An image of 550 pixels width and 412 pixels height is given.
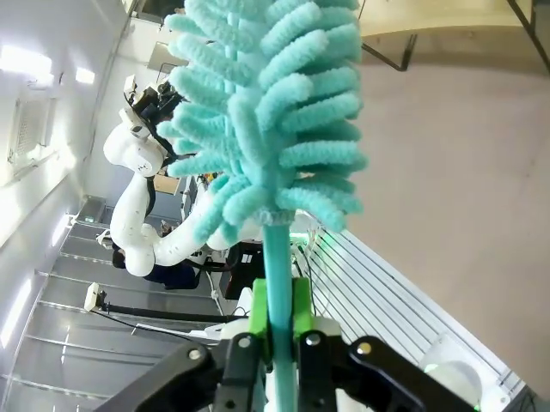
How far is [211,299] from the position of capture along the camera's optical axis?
179.17 inches

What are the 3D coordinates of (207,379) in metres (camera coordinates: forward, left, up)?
(0.088, 0.022, -0.053)

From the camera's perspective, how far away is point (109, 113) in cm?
539.1

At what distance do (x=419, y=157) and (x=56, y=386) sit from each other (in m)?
3.742

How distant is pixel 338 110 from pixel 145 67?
6609mm

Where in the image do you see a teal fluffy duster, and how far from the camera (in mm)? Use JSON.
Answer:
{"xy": [266, 112], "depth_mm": 89}

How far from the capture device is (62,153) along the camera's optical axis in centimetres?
372.6

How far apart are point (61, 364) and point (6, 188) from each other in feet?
6.546

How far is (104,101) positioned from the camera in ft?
17.235

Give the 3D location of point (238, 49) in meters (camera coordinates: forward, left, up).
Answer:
(0.088, 0.011, 0.051)

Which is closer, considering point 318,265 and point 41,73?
point 318,265

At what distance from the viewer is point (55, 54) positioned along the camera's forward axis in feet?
8.454

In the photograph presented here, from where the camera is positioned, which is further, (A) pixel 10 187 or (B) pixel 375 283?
(A) pixel 10 187

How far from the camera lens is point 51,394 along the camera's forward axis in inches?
89.22

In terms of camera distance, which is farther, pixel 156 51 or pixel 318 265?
pixel 156 51

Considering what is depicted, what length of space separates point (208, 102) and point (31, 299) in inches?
170.09

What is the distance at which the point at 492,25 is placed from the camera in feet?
0.903

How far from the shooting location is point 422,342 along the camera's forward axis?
2.057ft
